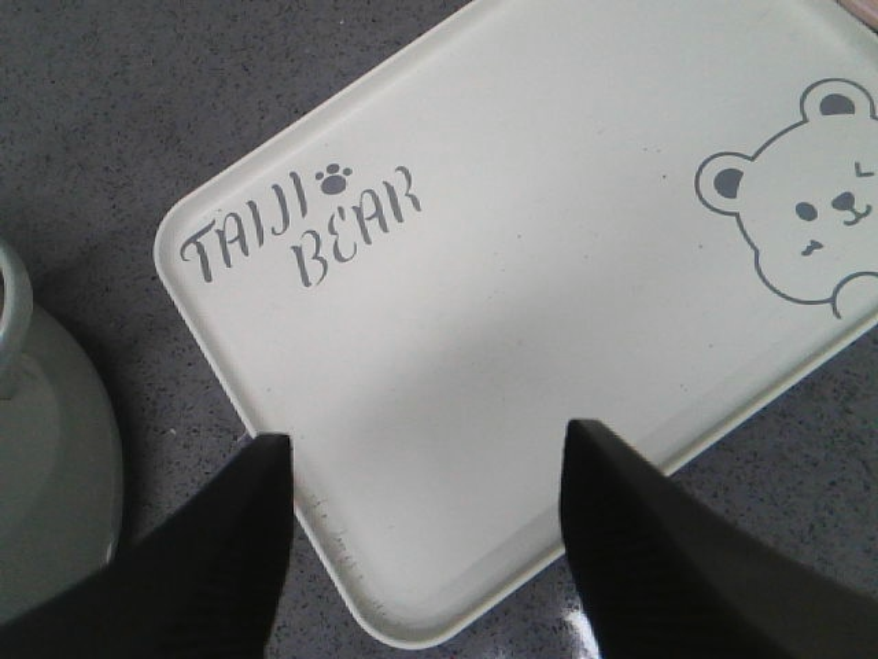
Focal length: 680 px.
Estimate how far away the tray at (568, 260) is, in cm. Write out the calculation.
True size ≈ 26.8 cm
Opposite edges: (419, 40), (698, 451)
Size in the image = √((698 - 419)² + (451 - 40)²) = 497 px
Depth = focal length × true size / size in the image = 680 × 26.8 / 497 = 36.7 cm
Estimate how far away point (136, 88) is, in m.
0.436
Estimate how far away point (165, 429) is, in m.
0.361
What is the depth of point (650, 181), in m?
0.354
